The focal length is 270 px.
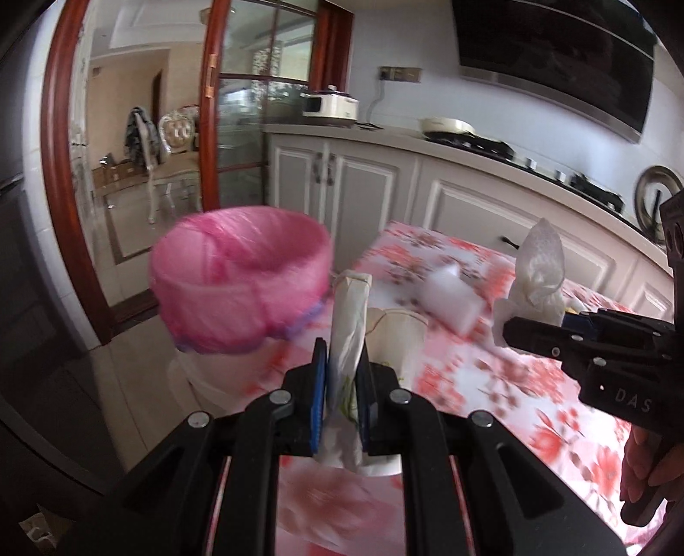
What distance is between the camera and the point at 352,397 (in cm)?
9.8

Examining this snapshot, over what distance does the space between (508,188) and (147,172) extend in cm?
256.9

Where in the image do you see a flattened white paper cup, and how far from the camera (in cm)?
(347,329), 10.9 cm

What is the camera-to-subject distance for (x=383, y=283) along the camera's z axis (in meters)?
0.398

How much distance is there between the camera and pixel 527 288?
0.128 metres

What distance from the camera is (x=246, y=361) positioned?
0.911ft

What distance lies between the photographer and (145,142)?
1590 millimetres

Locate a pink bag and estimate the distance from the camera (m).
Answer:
(242, 286), 0.238 m

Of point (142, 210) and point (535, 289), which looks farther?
point (142, 210)

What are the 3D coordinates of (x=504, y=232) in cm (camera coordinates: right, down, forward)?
(46.5, -13.2, 65.7)

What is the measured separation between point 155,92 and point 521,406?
6.117 meters

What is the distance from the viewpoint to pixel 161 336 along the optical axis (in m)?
0.973

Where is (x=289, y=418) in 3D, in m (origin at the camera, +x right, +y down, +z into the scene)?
(-0.016, 0.043, 0.074)

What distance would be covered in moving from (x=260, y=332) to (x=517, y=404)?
11.65 inches

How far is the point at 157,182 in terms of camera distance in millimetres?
1843

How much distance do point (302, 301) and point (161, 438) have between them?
0.801 meters

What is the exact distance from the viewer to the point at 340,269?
3.821 feet

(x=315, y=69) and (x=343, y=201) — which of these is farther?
(x=315, y=69)

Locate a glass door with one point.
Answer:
[246,126]

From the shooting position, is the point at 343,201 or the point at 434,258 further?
the point at 343,201
